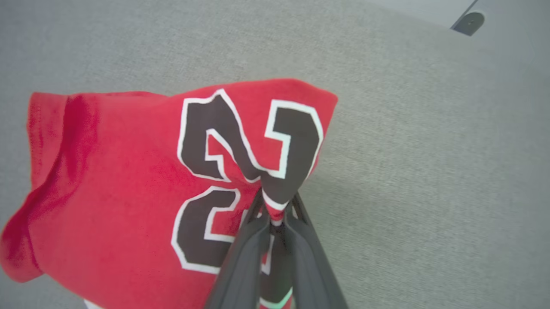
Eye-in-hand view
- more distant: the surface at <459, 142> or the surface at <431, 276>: the surface at <459, 142>
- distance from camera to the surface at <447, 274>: 17.3 centimetres
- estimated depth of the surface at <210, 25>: 23.0 centimetres
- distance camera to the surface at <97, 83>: 20.5 centimetres
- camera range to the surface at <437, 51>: 24.4 centimetres
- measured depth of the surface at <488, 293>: 17.1 centimetres
